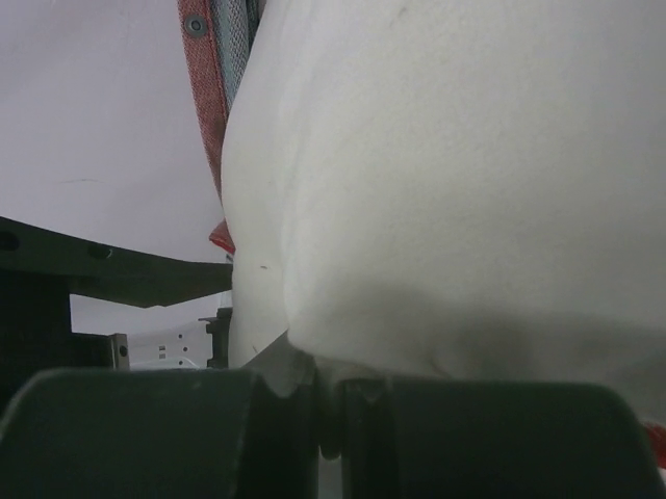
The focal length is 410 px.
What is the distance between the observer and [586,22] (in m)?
0.075

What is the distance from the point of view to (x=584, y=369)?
0.096 metres

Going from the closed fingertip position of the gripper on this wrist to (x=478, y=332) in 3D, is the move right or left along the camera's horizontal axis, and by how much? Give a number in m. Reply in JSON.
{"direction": "right", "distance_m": 0.034}

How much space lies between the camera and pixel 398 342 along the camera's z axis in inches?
3.56

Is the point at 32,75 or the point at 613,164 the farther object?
the point at 32,75

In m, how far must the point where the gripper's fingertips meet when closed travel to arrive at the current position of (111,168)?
0.732

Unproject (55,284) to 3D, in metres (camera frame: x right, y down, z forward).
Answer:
(-0.117, 0.012, 0.169)

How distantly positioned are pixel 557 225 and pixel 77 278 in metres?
0.176

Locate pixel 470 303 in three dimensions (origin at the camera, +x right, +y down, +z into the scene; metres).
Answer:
(0.031, 0.011, 0.091)

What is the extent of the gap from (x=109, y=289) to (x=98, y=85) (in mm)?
653

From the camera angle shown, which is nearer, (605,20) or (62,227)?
(605,20)

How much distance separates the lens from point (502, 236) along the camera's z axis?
0.286 ft

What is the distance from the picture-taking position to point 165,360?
0.521m

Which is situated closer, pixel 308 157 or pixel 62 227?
pixel 308 157

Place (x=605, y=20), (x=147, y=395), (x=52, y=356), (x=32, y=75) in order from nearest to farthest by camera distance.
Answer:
(x=147, y=395) → (x=605, y=20) → (x=52, y=356) → (x=32, y=75)

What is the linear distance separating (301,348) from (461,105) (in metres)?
0.062

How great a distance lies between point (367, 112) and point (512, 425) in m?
0.071

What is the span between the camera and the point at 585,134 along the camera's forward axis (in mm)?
81

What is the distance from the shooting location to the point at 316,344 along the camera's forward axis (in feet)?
0.300

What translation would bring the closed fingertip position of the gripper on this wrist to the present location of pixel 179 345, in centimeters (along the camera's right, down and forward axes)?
(-19.9, 10.0, 37.4)

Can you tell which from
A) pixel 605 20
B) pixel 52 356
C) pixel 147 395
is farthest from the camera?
pixel 52 356

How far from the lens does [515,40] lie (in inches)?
3.04

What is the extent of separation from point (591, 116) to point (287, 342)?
80 mm

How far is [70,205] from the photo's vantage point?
717mm

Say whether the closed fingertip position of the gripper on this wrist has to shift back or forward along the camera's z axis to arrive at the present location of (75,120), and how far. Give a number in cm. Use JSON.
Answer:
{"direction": "forward", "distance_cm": 53.2}

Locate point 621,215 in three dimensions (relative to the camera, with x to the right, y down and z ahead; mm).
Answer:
(59, -8, 83)

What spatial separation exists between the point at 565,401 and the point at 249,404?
2.7 cm
